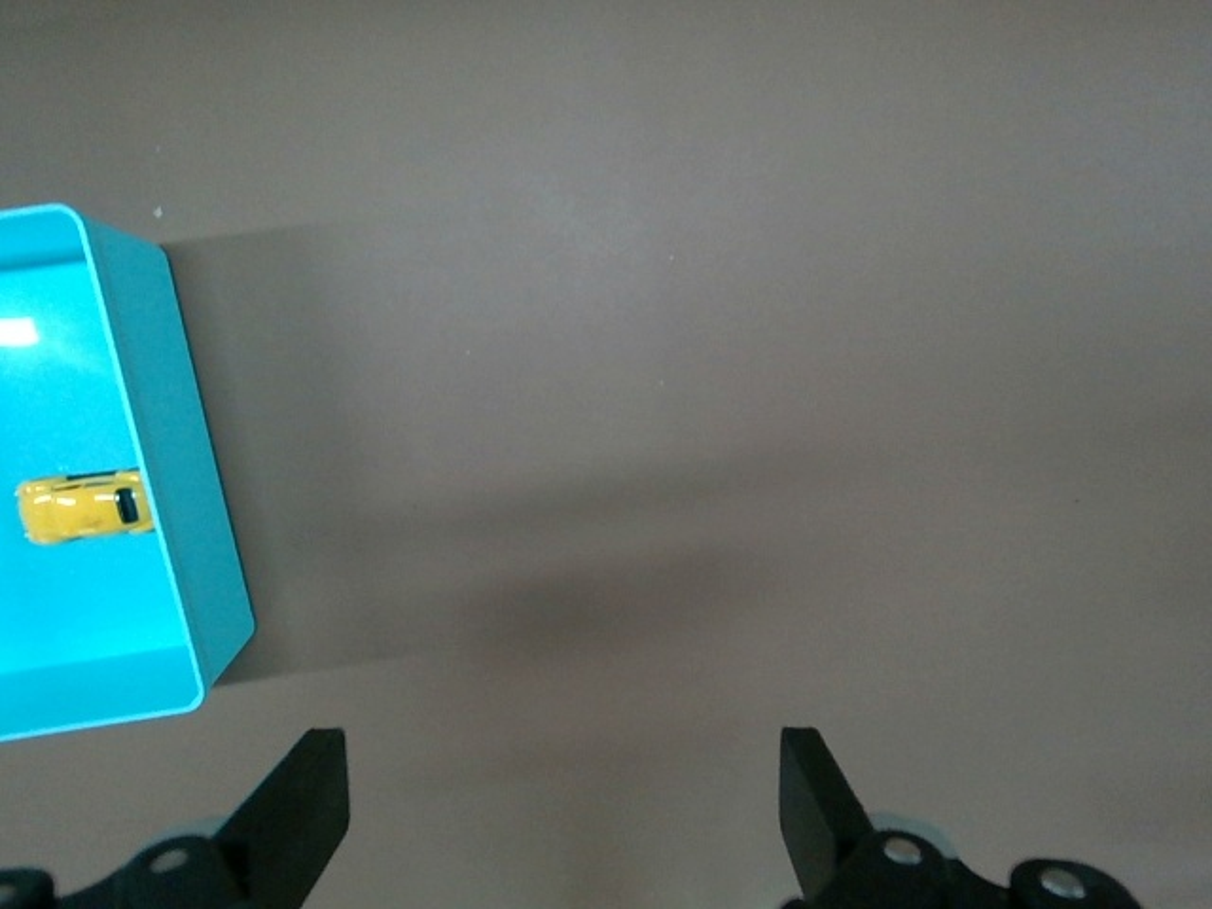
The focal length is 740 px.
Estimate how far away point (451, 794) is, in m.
0.61
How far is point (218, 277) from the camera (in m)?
0.53
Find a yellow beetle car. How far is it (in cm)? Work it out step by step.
Position in the image: (78, 506)
Opposite edges: (80, 475), (88, 537)
Span in pixels = √((88 - 80)² + (537 - 475)²) = 63 px
Actual span ≈ 4.4 cm
Distance = focal length × actual span / span in pixels = 740 × 4.4 / 63 = 51.7 cm
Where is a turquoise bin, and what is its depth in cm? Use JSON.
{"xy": [124, 623], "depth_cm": 57.2}
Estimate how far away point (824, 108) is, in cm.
52.2
